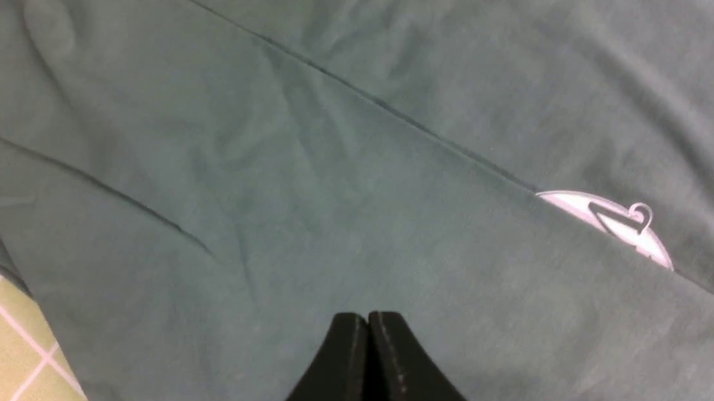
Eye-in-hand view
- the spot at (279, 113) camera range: 10.8 inches
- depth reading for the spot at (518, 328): 9.2 inches
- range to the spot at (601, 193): 9.5 inches
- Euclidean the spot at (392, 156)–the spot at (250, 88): 3.1 inches
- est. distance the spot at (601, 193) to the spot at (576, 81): 2.0 inches
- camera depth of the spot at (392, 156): 10.2 inches
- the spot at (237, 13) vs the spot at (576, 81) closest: The spot at (576, 81)
